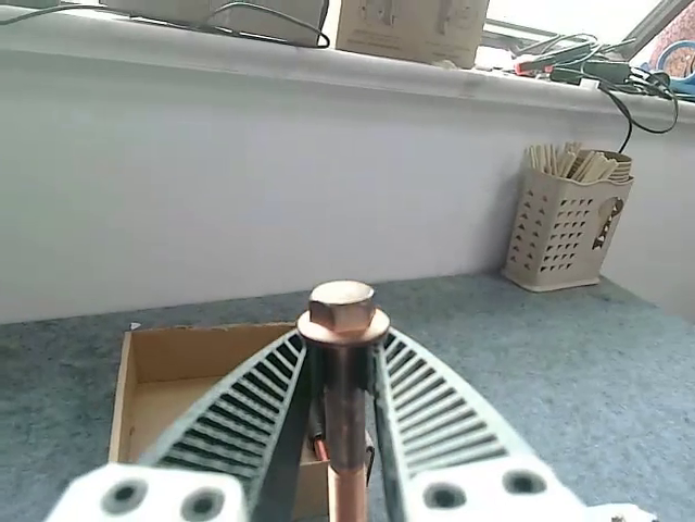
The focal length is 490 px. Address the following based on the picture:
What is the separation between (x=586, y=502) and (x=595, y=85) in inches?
16.69

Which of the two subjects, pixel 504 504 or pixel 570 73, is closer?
pixel 504 504

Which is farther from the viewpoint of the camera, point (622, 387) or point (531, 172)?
point (531, 172)

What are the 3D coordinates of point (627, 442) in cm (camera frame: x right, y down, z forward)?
(23.6, 15.2, 41.4)

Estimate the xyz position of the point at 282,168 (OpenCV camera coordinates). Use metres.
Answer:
(-0.065, -0.094, 0.494)

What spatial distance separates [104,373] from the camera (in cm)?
40.2

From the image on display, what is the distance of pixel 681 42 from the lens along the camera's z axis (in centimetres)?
62.3

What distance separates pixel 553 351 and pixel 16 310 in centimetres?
53.0

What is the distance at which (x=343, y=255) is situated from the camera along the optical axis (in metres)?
0.577

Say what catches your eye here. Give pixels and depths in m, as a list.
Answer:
- bolt [344, 315]: 0.113 m
- carton [407, 26]: 0.490 m
- cardboard box [164, 348]: 0.384 m

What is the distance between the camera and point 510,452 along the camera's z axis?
0.082 meters

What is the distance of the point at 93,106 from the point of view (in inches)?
15.69

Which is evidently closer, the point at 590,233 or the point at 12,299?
the point at 12,299

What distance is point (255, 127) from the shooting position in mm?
463

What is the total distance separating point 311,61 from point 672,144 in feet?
1.710

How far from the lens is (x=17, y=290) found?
1.426ft

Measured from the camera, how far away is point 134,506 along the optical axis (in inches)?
2.82

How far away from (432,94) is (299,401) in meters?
0.436
